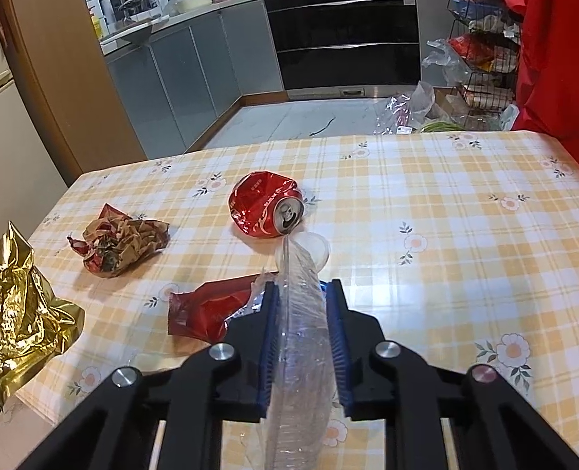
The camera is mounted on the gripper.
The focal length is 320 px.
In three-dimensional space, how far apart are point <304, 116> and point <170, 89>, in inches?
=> About 32.4 inches.
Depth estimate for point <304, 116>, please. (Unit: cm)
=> About 183.5 centimeters.
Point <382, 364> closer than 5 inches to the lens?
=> Yes.
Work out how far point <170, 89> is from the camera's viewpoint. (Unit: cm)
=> About 141.1 centimeters.
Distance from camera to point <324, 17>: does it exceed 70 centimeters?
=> Yes.
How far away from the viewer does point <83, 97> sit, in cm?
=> About 86.6 centimeters.
